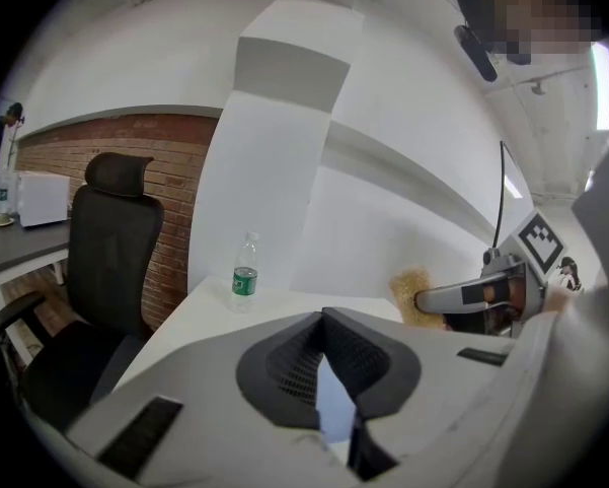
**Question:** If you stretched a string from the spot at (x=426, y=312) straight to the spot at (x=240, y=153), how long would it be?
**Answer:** 612 mm

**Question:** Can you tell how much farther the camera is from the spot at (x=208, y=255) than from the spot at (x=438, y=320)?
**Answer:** 378 mm

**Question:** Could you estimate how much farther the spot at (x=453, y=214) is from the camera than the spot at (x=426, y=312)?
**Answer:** 802 mm

